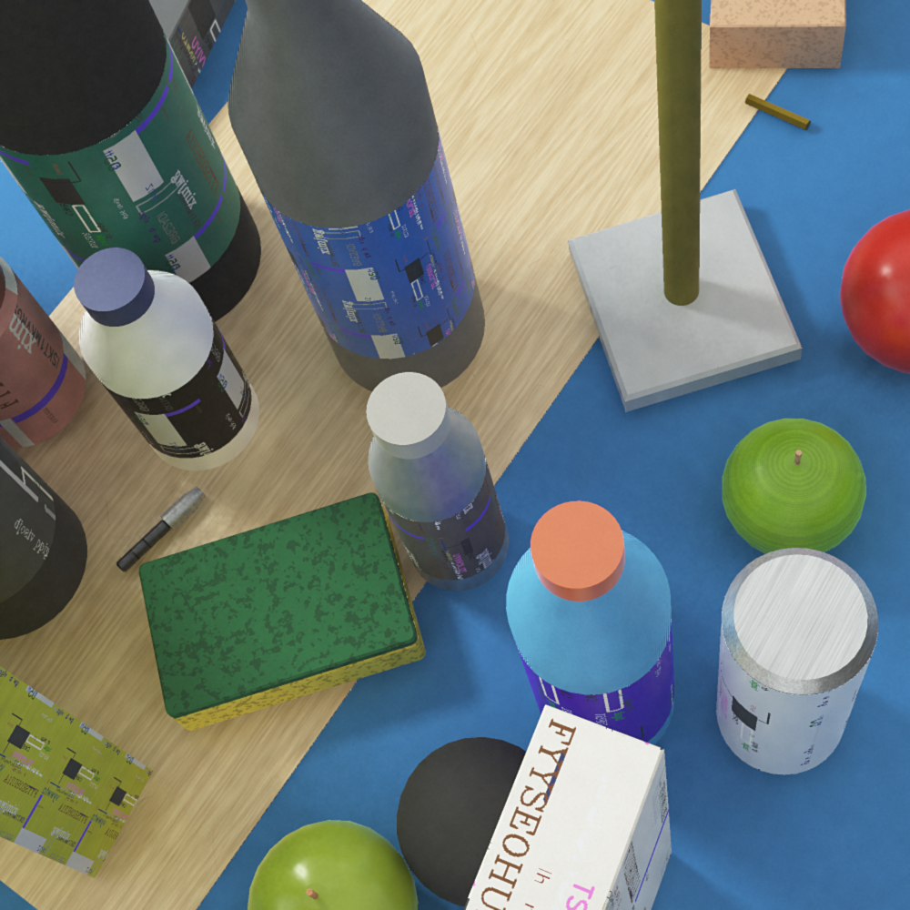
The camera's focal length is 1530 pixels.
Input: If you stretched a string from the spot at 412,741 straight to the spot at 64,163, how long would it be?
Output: ~28.5 centimetres
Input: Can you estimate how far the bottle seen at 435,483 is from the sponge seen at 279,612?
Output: ~11.7 centimetres
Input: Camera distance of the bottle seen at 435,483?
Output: ~58.7 centimetres
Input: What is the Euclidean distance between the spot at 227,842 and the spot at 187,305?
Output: ~23.1 centimetres
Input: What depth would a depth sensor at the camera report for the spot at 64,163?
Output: ~62.8 centimetres
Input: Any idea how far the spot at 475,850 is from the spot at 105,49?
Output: ~33.8 centimetres
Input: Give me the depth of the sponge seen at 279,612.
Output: ~66.3 centimetres
